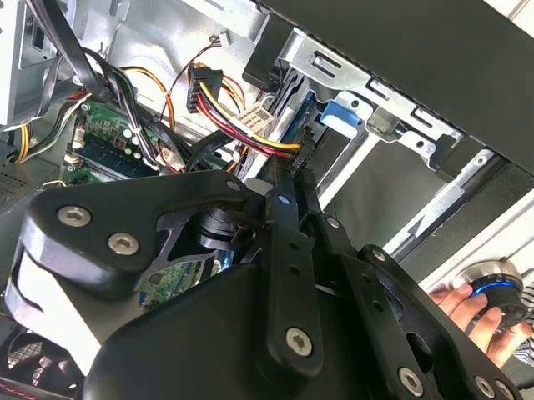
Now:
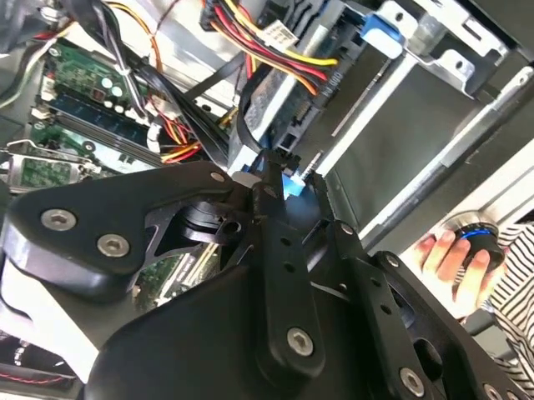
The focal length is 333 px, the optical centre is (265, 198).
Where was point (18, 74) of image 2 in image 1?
[56, 125]
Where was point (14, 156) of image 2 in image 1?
hidden
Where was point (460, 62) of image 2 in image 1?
[421, 141]
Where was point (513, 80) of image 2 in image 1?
[472, 160]
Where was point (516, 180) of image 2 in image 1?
out of view
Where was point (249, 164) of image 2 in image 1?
hidden
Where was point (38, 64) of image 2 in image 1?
[72, 117]
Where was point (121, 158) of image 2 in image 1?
hidden
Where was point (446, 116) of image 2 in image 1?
[425, 182]
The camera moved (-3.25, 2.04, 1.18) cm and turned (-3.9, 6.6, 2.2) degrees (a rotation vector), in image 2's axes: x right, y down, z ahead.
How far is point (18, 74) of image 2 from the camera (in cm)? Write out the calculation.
In image 1: (56, 125)
Lens distortion: small
Corrected for the turn = (56, 125) rotated by (3.9, -6.6, -2.2) degrees = (-10, 103)
Disparity in y = 103 - 74 = 29 px
Pixels from centre = 103 - 198 = -95 px
Depth = (focal length × move down - pixels from centre × move ahead) / disparity = (333 × 2.04 - (-95) × 1.18) / 29 = (679.32 - (-112.1)) / 29 = 791.42 / 29 = 27.3 cm
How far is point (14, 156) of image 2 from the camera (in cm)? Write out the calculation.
In image 1: hidden, so can't triangulate
Estimated depth ≈ 28.3 cm
